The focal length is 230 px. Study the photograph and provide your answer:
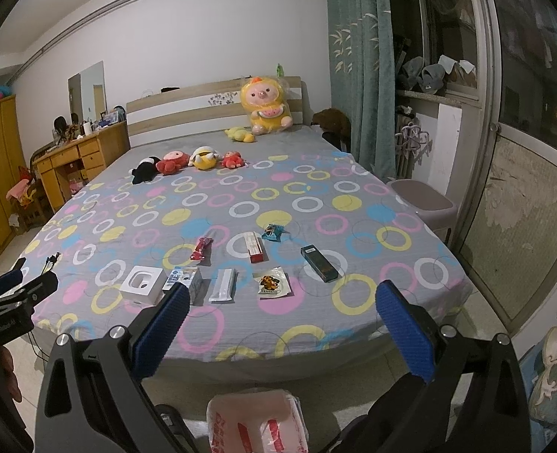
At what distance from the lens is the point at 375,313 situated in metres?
0.42

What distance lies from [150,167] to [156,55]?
1.50 m

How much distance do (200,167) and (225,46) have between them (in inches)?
58.39

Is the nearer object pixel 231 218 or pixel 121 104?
pixel 231 218

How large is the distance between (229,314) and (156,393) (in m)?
0.61

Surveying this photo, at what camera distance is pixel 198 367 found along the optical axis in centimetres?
39.0

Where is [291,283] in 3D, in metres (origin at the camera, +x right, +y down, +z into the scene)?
(0.029, 0.128, 0.502)

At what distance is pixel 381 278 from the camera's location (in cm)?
49.0

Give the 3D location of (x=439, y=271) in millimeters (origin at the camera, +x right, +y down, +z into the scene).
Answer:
(413, 118, 478)

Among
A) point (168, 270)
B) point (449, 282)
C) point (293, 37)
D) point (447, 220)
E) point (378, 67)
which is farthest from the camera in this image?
point (293, 37)

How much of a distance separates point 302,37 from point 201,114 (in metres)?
1.24

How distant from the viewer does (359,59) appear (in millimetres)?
1126

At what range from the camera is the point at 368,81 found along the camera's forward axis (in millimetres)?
1115

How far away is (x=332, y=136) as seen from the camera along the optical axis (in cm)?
173.0

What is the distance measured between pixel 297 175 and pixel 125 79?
87.61 inches

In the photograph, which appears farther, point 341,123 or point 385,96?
point 341,123

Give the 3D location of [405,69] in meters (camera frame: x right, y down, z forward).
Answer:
(0.770, -0.958, 0.994)

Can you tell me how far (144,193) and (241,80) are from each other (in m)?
1.49

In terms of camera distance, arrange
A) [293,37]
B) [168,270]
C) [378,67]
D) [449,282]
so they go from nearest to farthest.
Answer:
[449,282]
[168,270]
[378,67]
[293,37]

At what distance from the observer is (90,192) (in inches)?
42.50

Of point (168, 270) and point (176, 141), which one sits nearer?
point (168, 270)

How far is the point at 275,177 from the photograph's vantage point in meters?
1.01

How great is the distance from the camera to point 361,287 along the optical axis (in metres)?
0.47
